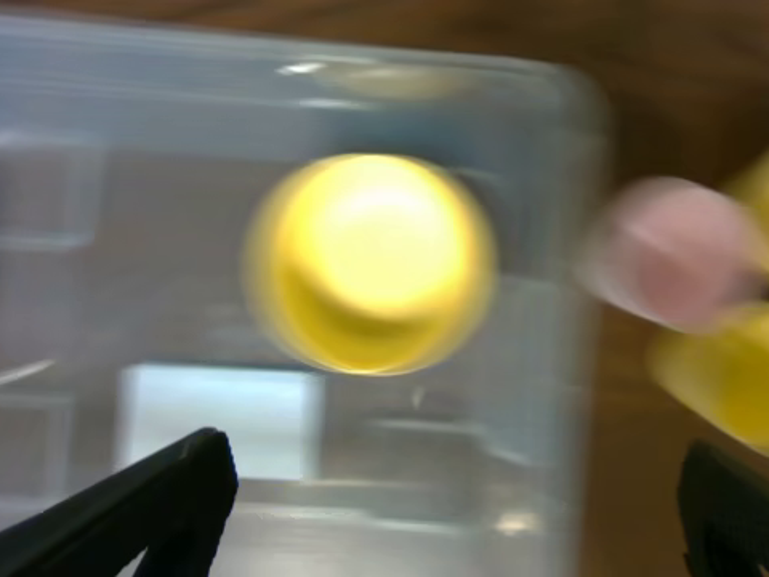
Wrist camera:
is the container near (103, 210) right of the gripper?
No
Against the container near (103, 210), is the cup positioned right or left in this shot?
Right
